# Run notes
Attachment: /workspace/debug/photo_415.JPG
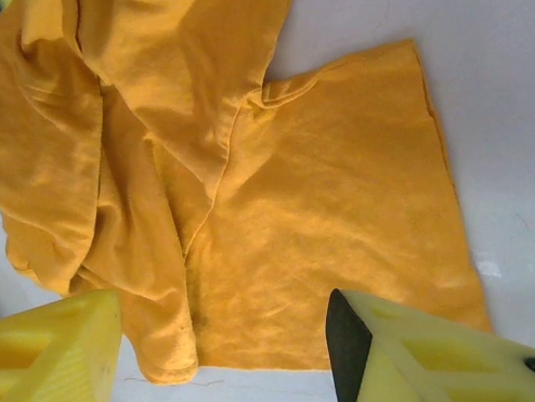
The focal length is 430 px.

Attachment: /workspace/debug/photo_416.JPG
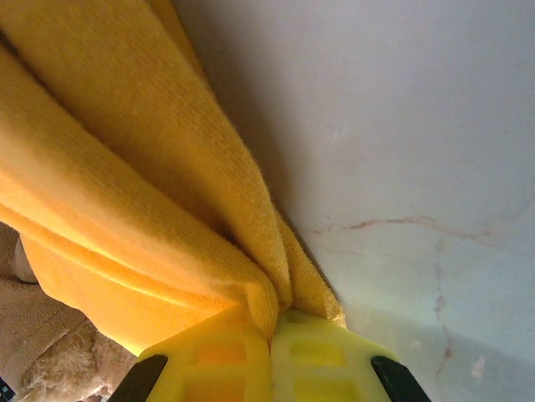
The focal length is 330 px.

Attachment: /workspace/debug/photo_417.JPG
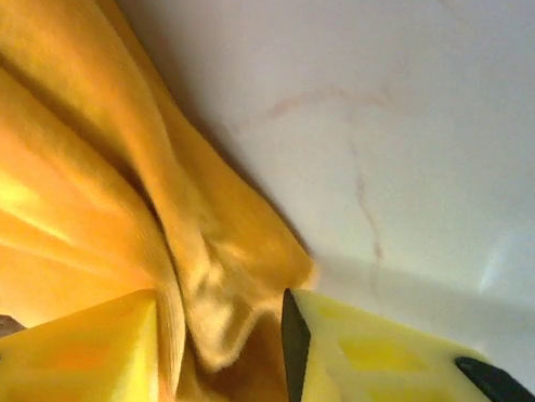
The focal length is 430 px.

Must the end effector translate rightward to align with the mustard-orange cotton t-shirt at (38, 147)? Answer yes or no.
No.

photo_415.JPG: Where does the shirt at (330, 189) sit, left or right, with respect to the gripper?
right

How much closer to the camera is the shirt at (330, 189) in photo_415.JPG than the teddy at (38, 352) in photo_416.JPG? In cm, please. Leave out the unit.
5.0

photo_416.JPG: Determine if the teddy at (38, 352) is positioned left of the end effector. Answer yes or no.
Yes.

